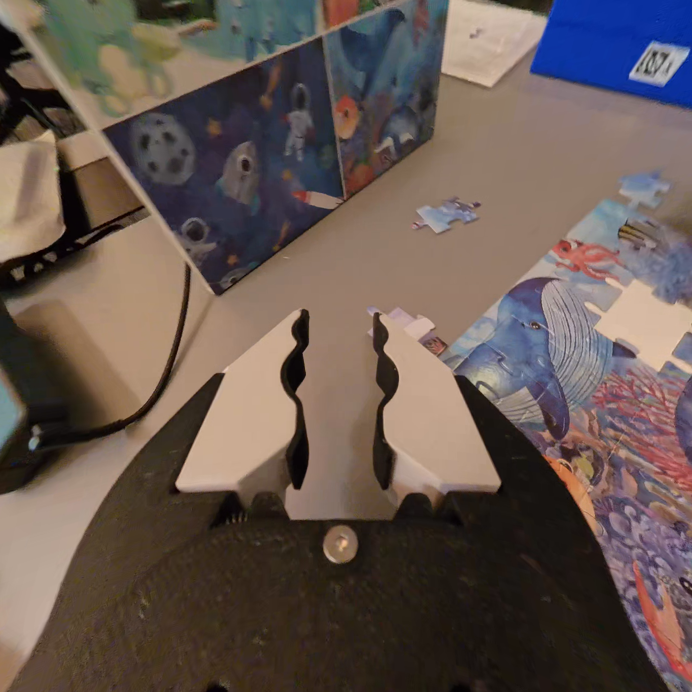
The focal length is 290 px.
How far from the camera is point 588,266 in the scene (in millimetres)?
238

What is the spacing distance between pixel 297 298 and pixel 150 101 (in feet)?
0.424

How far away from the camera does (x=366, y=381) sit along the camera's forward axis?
192mm

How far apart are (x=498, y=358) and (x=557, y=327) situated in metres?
0.055

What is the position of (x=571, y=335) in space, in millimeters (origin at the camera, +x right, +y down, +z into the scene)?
(162, -8, 209)

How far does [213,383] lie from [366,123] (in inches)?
10.28

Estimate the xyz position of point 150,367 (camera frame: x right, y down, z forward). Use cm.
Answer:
(-13.2, 1.5, 19.5)

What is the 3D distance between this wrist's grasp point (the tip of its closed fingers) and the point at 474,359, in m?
0.103

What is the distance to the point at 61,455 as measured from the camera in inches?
6.63

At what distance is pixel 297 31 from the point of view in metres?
0.172

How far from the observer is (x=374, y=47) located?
0.216m

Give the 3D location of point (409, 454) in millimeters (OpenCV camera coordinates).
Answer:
(15, 26, 70)

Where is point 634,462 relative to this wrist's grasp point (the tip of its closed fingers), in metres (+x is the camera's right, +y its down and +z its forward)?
(0.168, 0.082, 0.016)

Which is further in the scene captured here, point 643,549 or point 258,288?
point 258,288

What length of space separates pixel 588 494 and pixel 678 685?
75 millimetres

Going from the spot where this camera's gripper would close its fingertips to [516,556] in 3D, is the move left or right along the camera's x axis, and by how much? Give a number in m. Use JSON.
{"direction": "right", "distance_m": 0.031}

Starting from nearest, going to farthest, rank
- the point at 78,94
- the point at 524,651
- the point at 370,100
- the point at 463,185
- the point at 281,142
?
the point at 524,651
the point at 78,94
the point at 281,142
the point at 370,100
the point at 463,185

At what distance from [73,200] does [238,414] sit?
0.336 metres

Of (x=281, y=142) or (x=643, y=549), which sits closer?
(x=643, y=549)

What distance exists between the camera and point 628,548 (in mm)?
150

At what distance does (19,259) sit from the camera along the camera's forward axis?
8.35 inches

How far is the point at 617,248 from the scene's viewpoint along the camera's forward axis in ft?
0.811

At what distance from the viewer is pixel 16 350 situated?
163 mm

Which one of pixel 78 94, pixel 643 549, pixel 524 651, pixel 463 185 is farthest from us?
pixel 463 185

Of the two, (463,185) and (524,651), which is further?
(463,185)

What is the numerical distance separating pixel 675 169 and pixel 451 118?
0.238 m

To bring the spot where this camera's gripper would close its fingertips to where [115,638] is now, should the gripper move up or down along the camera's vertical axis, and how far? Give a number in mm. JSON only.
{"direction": "down", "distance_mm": 55}
